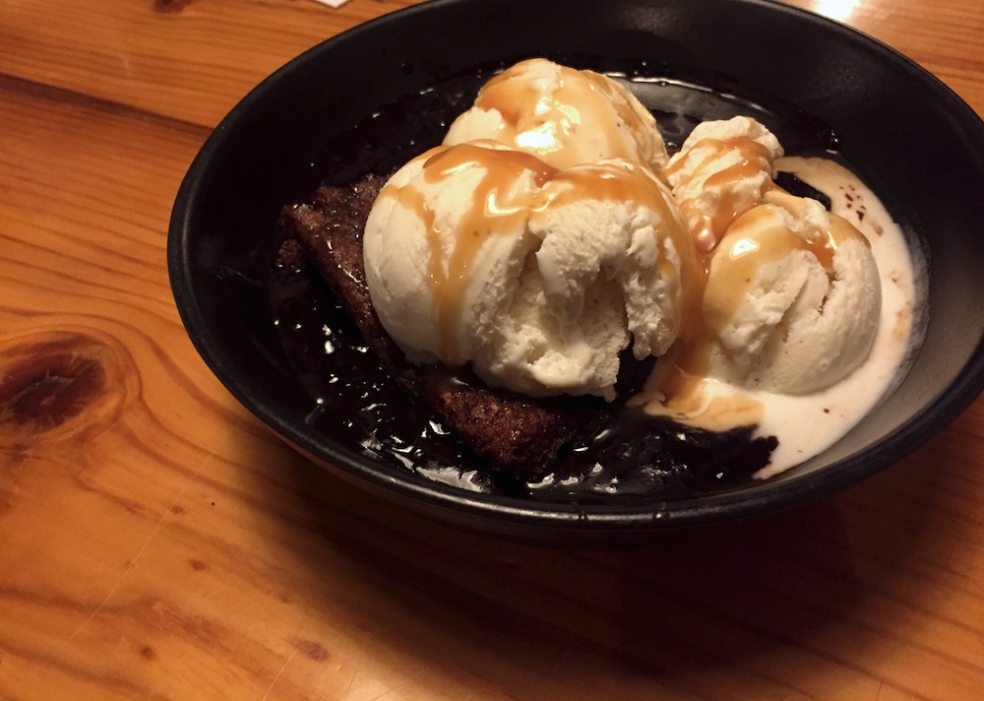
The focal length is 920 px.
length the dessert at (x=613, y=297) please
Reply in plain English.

Measured end to end, the dessert at (x=613, y=297) is approximately 12.6 centimetres.

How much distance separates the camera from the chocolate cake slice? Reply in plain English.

From where the picture was taken, the chocolate cake slice is about 19.3 centimetres away.

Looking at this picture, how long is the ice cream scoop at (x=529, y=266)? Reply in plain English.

Based on the photo, the length of the ice cream scoop at (x=529, y=266) is estimated at 6.6 centimetres.

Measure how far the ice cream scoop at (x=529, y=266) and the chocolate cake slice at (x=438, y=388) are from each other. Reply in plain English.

The direct distance between the ice cream scoop at (x=529, y=266) and the chocolate cake slice at (x=438, y=388) works out to 3.3 centimetres.

